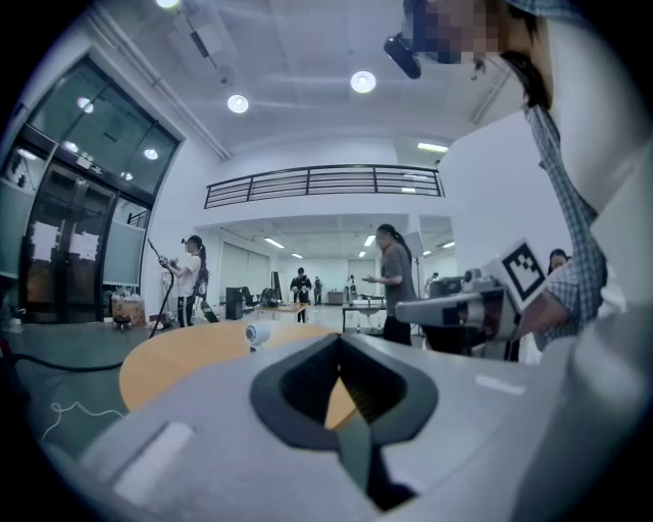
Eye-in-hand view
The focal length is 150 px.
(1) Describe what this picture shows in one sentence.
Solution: A fisheye view over a dark gripper shows a round wooden table in a large white room with a balcony, where several people are standing, and a person in a checked shirt is close by on the right next to a device with a black-and-white square marker.
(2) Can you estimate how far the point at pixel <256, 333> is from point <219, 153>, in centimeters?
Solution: I get 458 cm.
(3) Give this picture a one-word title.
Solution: Workshop
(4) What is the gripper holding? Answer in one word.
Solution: Nothing
